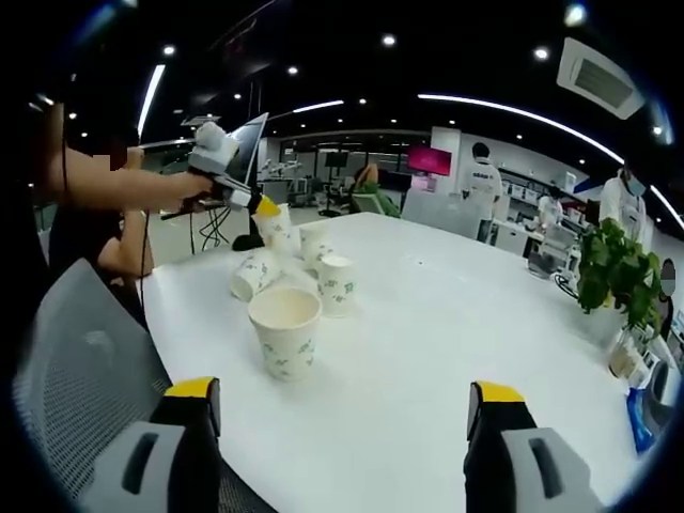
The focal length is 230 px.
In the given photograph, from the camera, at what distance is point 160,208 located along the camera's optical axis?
25.2 centimetres

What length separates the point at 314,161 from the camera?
17.461ft

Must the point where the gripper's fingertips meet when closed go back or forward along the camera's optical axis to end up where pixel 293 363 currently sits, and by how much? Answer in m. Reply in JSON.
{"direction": "forward", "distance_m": 0.087}

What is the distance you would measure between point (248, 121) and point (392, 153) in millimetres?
4887

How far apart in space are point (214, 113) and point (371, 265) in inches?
211.73

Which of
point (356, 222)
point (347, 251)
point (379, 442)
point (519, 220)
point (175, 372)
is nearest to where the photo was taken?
point (379, 442)

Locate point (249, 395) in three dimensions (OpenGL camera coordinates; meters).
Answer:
(-0.102, -0.134, -0.202)

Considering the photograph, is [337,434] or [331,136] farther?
[331,136]

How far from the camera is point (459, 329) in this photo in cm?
34.0

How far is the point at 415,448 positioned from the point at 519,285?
62.0 centimetres

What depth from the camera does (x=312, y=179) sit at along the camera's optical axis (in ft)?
16.205

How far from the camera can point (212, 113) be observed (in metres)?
3.417

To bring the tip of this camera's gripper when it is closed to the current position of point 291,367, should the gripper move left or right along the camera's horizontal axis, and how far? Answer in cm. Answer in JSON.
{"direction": "left", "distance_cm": 6.6}

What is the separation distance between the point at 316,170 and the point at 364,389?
5.689 m

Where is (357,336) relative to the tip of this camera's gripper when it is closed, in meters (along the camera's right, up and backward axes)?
(0.009, -0.038, -0.190)

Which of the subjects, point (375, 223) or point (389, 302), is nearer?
point (389, 302)

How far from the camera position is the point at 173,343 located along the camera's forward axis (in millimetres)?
243

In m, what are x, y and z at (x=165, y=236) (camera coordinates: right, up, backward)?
(-2.842, 0.565, -2.721)

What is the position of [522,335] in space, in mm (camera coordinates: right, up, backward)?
(346, -122, -322)

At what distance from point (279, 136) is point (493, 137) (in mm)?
5222

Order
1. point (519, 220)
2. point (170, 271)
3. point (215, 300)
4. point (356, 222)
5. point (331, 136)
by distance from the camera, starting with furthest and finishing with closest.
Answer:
point (331, 136)
point (519, 220)
point (356, 222)
point (170, 271)
point (215, 300)

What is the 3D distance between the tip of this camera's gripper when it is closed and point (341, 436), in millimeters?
112

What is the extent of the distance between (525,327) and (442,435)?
0.331 metres

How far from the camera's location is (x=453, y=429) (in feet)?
0.576

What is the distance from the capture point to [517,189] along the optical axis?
339.0 cm

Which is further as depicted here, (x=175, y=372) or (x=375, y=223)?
(x=375, y=223)

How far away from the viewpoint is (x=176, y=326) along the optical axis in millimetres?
276
